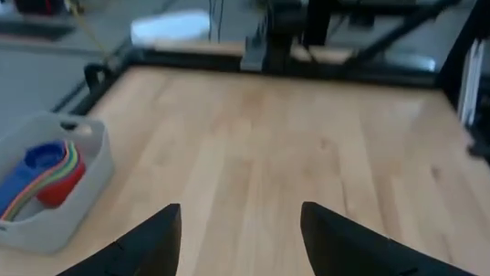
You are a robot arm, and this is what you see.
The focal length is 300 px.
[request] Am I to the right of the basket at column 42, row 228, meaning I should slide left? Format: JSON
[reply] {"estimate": true}
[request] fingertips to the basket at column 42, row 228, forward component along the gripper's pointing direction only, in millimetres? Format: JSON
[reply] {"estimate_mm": 197}
